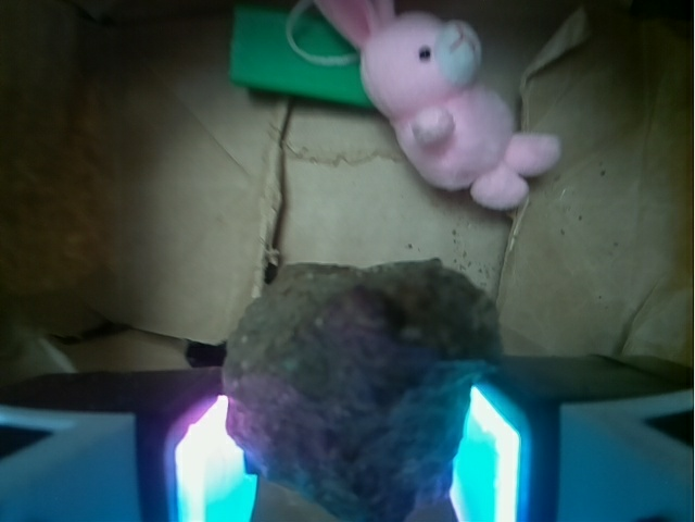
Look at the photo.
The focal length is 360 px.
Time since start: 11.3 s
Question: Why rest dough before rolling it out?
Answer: Resting relaxes the gluten, so the dough rolls out more easily without springing back.

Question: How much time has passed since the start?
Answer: 11.3 seconds

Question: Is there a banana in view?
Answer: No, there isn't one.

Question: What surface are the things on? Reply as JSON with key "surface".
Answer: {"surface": "cardboard"}

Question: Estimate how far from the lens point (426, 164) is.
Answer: Roughly 0.132 m.

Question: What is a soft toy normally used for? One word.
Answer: Play

